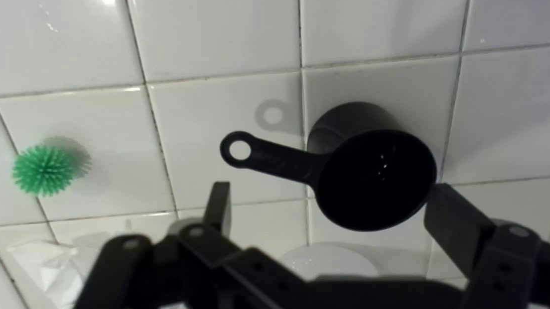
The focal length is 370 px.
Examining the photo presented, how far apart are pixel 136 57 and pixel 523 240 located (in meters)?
0.234

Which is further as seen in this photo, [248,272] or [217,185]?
[217,185]

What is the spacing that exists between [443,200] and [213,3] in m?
0.179

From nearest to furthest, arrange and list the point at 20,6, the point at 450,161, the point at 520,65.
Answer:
the point at 20,6 → the point at 520,65 → the point at 450,161

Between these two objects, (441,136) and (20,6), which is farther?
(441,136)

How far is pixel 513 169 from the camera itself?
1.011 ft

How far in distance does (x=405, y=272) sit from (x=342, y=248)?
0.241 feet

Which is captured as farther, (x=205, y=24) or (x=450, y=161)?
(x=450, y=161)

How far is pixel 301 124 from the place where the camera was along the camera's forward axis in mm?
277

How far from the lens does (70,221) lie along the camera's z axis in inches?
11.93

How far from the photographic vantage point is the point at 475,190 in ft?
1.035

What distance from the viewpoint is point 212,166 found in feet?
0.947

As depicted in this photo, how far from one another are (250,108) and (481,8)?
169mm

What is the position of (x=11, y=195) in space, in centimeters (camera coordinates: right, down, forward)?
(-21.3, 3.3, 28.8)

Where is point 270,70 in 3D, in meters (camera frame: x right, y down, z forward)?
(-0.004, -0.059, 0.257)

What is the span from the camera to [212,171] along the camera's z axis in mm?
290

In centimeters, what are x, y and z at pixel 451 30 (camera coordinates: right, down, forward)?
(12.0, -8.4, 25.3)

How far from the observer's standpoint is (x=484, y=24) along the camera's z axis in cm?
25.2

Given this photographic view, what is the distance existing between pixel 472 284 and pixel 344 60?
19.5cm

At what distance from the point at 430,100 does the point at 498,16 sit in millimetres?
68

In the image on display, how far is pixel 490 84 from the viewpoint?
0.893 feet

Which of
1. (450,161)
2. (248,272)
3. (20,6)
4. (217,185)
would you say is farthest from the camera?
(450,161)

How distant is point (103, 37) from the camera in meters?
0.239
